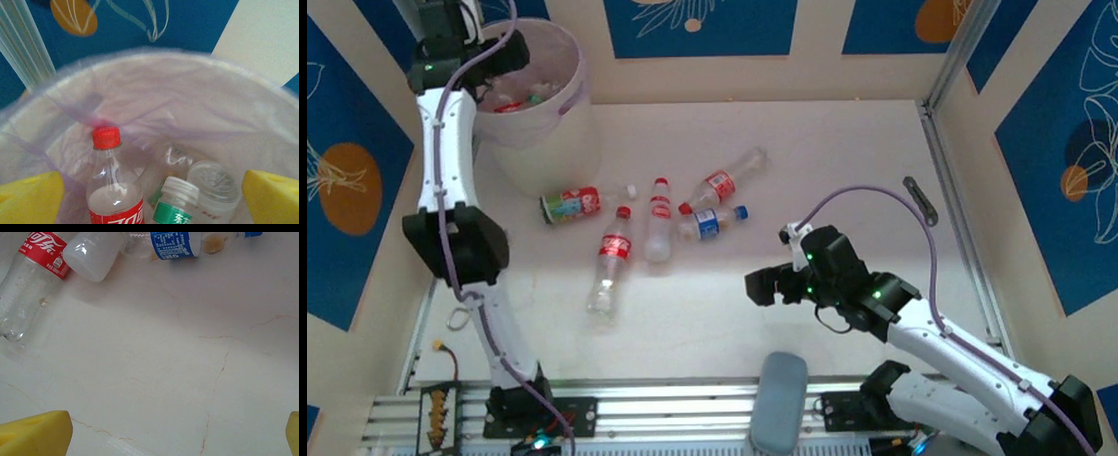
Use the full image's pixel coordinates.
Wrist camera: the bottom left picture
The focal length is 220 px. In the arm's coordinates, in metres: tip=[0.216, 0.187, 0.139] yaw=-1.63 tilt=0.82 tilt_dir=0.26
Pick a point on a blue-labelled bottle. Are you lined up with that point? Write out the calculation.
Blue-labelled bottle: pixel (172, 234)
Spot straight below the gripper: (219, 417)
Error right in the image ≈ -0.034 m
Error up in the image ≈ 0.178 m
Image right, in the arm's axes = (cos(yaw), sin(yaw)) = (cos(-1.63), sin(-1.63)) = (-0.059, -0.998)
Image up, in the arm's axes = (-sin(yaw), cos(yaw)) = (0.998, -0.059)
Move = error right × image right + error up × image up = -0.034 × (-0.059, -0.998) + 0.178 × (0.998, -0.059) = (0.180, 0.023) m
New position = tip + move = (0.216, 0.187) + (0.180, 0.023) = (0.396, 0.210) m
Length of the move = √(0.180² + 0.023²) = 0.181 m
Lined up (within 0.02 m)? 0.181 ≥ 0.02, so no
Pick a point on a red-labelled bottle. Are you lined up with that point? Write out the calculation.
Red-labelled bottle: pixel (33, 264)
Spot straight below the gripper: (219, 417)
Error right in the image ≈ -0.233 m
Error up in the image ≈ 0.191 m
Image right, in the arm's axes = (cos(yaw), sin(yaw)) = (cos(-1.63), sin(-1.63)) = (-0.059, -0.998)
Image up, in the arm's axes = (-sin(yaw), cos(yaw)) = (0.998, -0.059)
Move = error right × image right + error up × image up = -0.233 × (-0.059, -0.998) + 0.191 × (0.998, -0.059) = (0.204, 0.221) m
New position = tip + move = (0.216, 0.187) + (0.204, 0.221) = (0.420, 0.408) m
Length of the move = √(0.204² + 0.221²) = 0.301 m
Lined up (within 0.02 m)? 0.301 ≥ 0.02, so no
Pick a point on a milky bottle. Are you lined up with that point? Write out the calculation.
Milky bottle: pixel (99, 248)
Spot straight below the gripper: (219, 417)
Error right in the image ≈ -0.131 m
Error up in the image ≈ 0.196 m
Image right, in the arm's axes = (cos(yaw), sin(yaw)) = (cos(-1.63), sin(-1.63)) = (-0.059, -0.998)
Image up, in the arm's axes = (-sin(yaw), cos(yaw)) = (0.998, -0.059)
Move = error right × image right + error up × image up = -0.131 × (-0.059, -0.998) + 0.196 × (0.998, -0.059) = (0.203, 0.119) m
New position = tip + move = (0.216, 0.187) + (0.203, 0.119) = (0.419, 0.306) m
Length of the move = √(0.203² + 0.119²) = 0.235 m
Lined up (within 0.02 m)? 0.235 ≥ 0.02, so no
